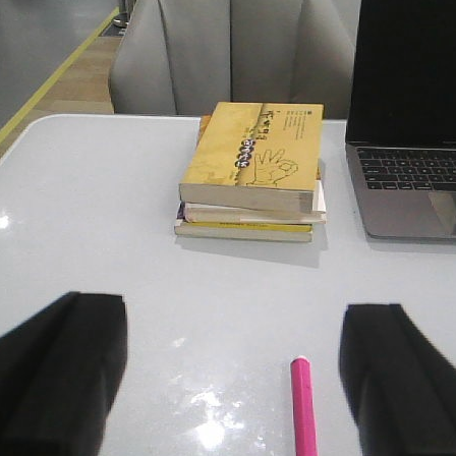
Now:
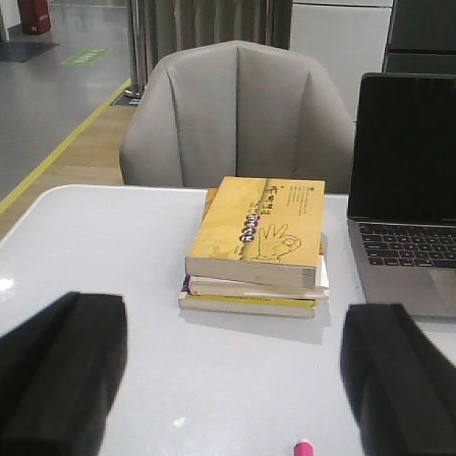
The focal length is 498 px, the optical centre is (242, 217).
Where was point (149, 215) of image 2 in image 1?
[141, 144]
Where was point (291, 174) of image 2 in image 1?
[288, 99]
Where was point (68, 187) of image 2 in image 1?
[57, 117]
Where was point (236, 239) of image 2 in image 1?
[231, 165]
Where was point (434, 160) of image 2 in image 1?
[436, 79]
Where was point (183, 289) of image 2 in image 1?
[178, 216]
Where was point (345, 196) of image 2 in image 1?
[344, 122]
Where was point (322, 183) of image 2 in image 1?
[319, 107]
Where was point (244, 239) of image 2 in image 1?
[240, 165]
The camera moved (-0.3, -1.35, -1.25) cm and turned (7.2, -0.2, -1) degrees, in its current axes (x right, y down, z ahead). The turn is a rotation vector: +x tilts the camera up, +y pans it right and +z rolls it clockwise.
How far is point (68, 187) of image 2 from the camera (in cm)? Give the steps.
Match in image 1: (57, 117)
Lens distortion: small
With the camera's turn undone = (57, 117) rotated by (-7.2, 0.2, 1) degrees = (63, 178)
Parallax in y = 178 - 187 = -9 px, too small to triangulate
Estimated depth ≈ 81.1 cm
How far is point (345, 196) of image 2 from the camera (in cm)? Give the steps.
Match in image 1: (344, 122)
Lens distortion: small
With the camera's turn undone = (344, 122) rotated by (-7.2, 0.2, 1) degrees = (345, 187)
Parallax in y = 187 - 196 = -9 px, too small to triangulate
Estimated depth ≈ 80.3 cm
